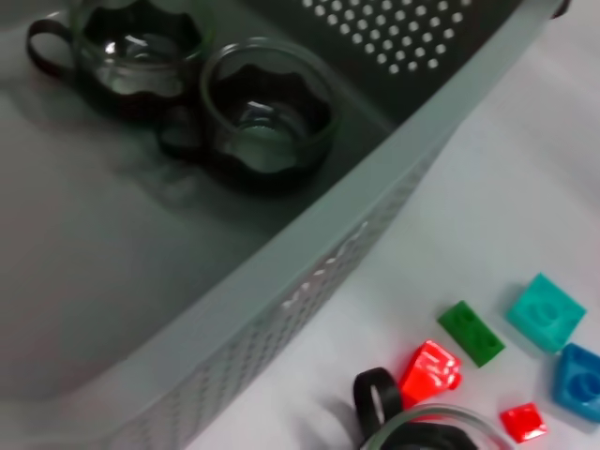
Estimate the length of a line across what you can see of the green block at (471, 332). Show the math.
Real span ≈ 1.7 cm
Edge pixels: (459, 344), (483, 322)
Apparent span = sqrt((483 - 459)^2 + (344 - 322)^2) = 33 px
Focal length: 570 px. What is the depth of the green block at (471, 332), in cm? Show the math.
Distance = focal length * real span / apparent span = 570 * 1.7 / 33 = 29.4 cm
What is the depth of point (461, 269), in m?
0.320
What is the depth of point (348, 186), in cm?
13.7
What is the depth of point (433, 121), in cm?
15.4
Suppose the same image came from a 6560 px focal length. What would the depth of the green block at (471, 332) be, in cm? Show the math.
Distance = focal length * real span / apparent span = 6560 * 1.7 / 33 = 337.9 cm
